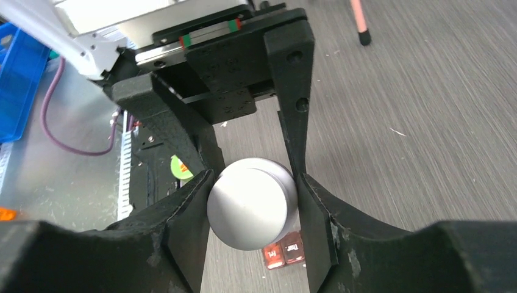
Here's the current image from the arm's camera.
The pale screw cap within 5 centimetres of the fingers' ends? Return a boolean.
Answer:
True
